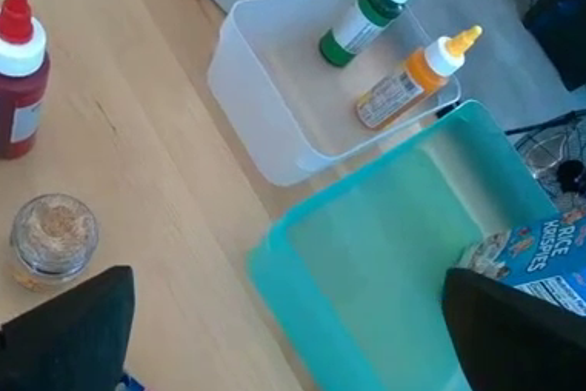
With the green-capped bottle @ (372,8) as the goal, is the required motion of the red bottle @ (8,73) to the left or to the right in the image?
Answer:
Right.
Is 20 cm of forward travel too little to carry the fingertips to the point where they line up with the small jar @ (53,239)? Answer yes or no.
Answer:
No.
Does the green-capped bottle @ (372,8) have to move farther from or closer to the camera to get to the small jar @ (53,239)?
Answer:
Closer.
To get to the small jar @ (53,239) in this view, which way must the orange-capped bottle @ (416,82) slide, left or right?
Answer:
Left.
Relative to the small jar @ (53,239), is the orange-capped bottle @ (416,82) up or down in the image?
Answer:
Up.
